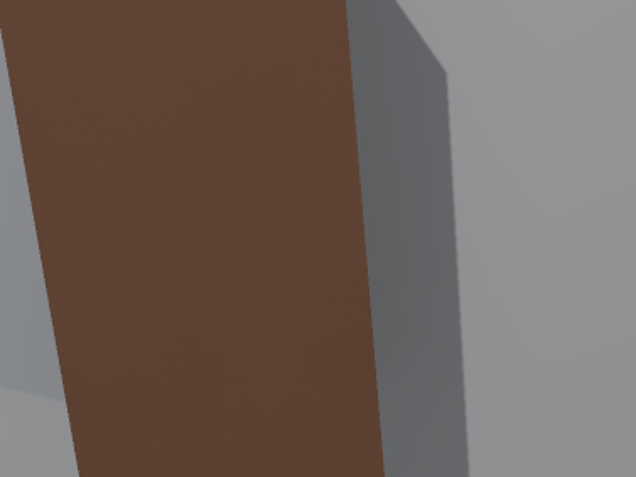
I need to know: is pixel x=422, y=142 over 20 cm from the camera?
Yes
Pixel x=515, y=10 or the block at x=199, y=213, which one's closer?
The block at x=199, y=213
Please compute the straight-line distance between the block at x=199, y=213 and pixel x=557, y=395.
Approximately 10.3 cm
Next, the distance between pixel x=422, y=142 and pixel x=515, y=10.
Approximately 2.9 cm
Report the point-to-point distance between pixel x=53, y=353 and pixel x=161, y=332.
Approximately 6.0 cm
